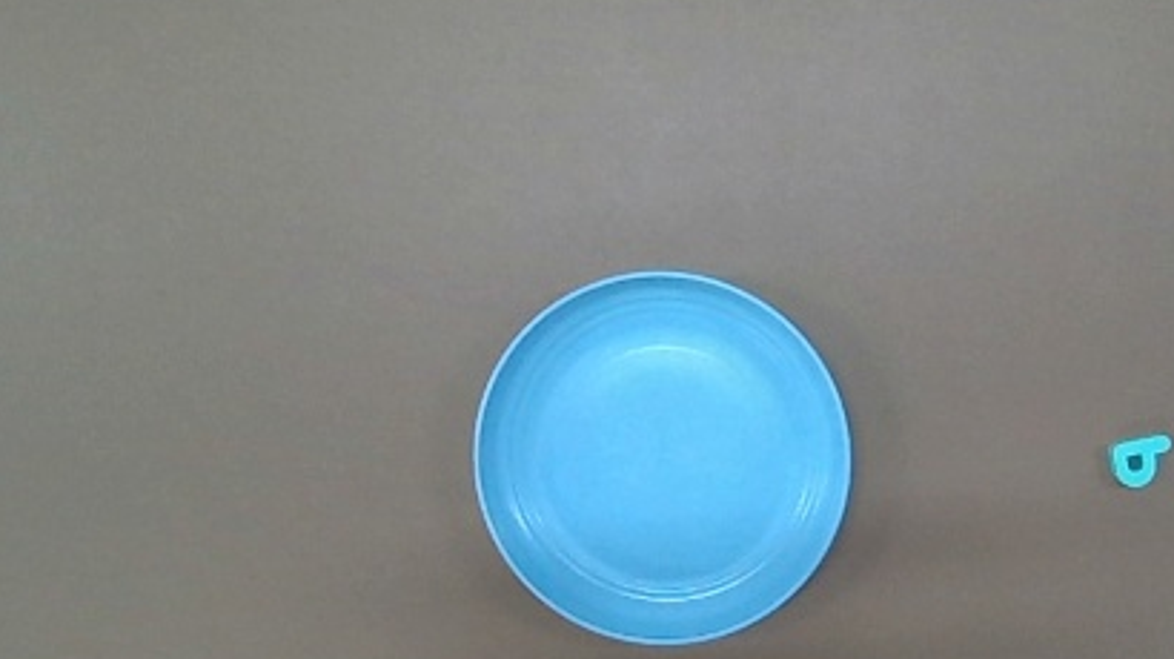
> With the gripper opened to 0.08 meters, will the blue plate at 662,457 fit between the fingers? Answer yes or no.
no
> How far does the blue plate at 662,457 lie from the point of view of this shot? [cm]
The camera is 59.8 centimeters from the blue plate at 662,457.
